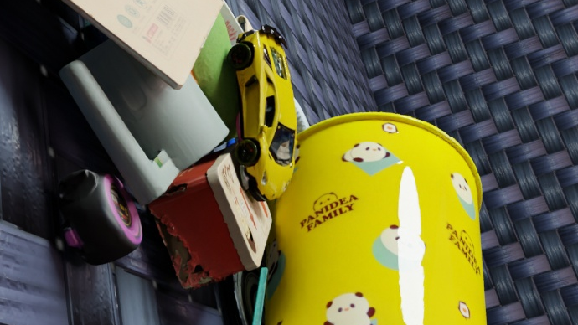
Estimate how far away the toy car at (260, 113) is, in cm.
67.4
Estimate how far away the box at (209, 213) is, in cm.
65.5
